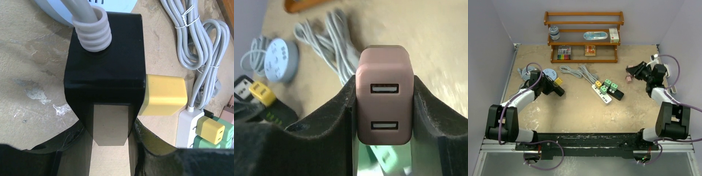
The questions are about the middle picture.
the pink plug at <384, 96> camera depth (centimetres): 10.8
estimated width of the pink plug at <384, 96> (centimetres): 2.5
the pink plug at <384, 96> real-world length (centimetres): 5.1
